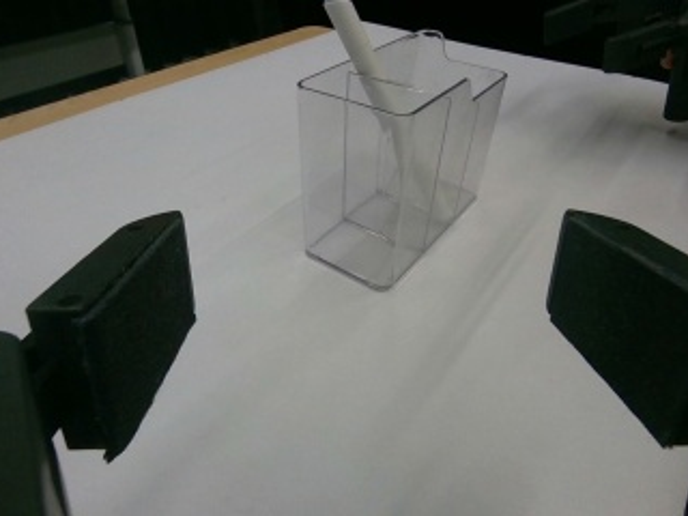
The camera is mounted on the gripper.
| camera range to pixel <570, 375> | 0.220 metres |
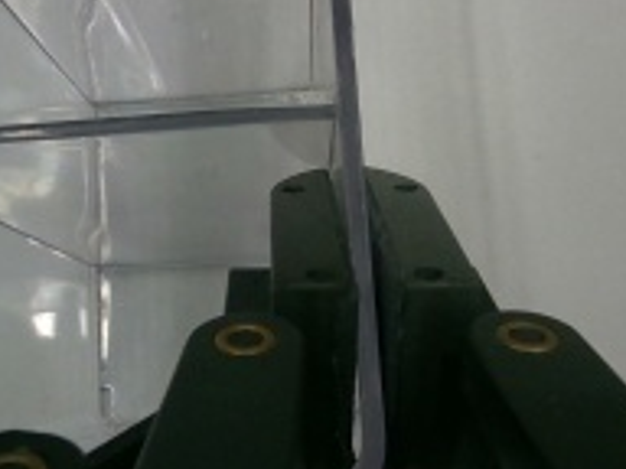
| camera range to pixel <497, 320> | 0.080 metres |
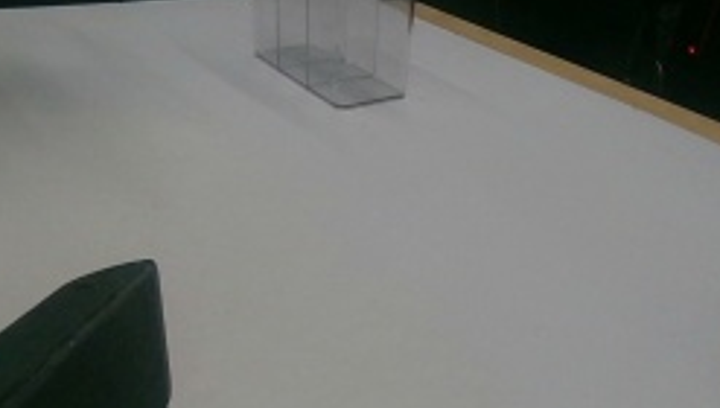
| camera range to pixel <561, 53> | 1.682 metres |
